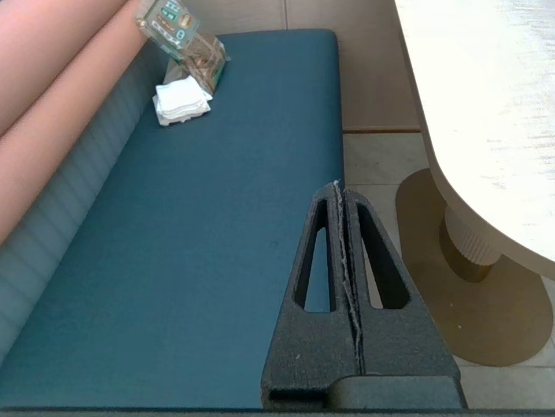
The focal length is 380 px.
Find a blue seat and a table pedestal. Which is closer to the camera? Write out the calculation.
Blue seat: pixel (148, 329), depth ≈ 61.8 cm
Table pedestal: pixel (485, 297), depth ≈ 108.9 cm
Compare the depths: 61.8 < 108.9
Closer to the camera: blue seat
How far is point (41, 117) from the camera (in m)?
0.640
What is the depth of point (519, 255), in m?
0.312
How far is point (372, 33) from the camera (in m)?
1.399
